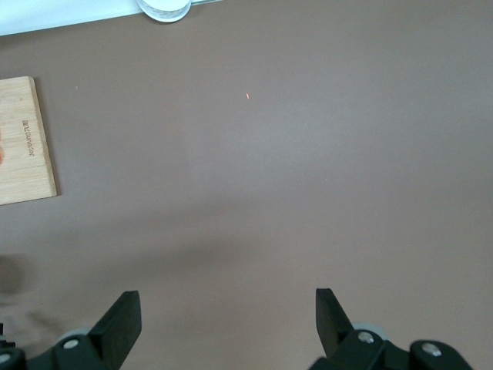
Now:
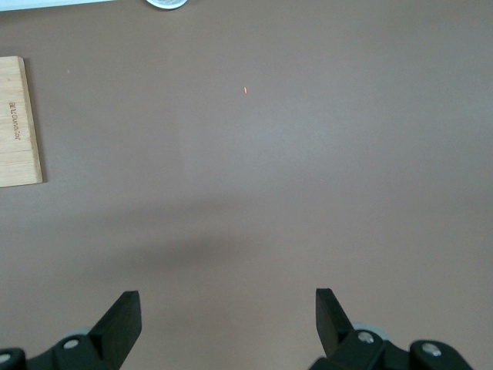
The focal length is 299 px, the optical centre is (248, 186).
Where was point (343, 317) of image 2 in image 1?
on the gripper
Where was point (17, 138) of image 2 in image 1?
[31, 154]
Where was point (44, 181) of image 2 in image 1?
[58, 194]
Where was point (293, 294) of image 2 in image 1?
[304, 293]
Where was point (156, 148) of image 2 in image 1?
[164, 157]
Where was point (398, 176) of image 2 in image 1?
[401, 171]
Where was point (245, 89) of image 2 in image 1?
[247, 95]
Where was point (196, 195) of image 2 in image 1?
[205, 200]
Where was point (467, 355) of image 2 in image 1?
[480, 345]
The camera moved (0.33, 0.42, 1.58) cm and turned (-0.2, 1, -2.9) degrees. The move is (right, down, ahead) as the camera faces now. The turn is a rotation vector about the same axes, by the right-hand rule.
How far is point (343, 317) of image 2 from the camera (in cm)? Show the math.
In image 1: it moves with the camera, so can't triangulate
Depth by eye ≈ 12.0 cm
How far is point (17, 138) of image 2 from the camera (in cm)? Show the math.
In image 1: (31, 154)
Lens distortion: small
Corrected for the turn = (31, 154) rotated by (0.2, -1, 2.9) degrees = (25, 141)
Parallax in x = 25 − 17 = 8 px, too small to triangulate
Depth by eye ≈ 55.1 cm
